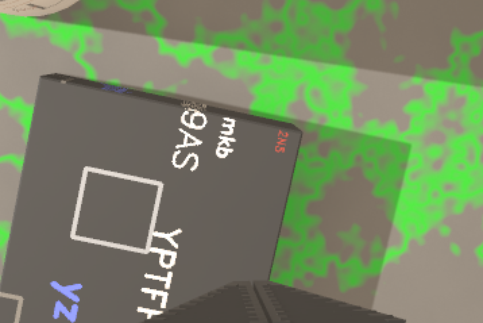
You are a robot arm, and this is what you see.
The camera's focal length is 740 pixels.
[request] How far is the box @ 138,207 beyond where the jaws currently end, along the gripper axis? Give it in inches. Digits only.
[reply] 4.3
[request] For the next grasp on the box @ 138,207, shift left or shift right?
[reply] left
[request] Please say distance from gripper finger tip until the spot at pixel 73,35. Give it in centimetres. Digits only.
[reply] 16.7
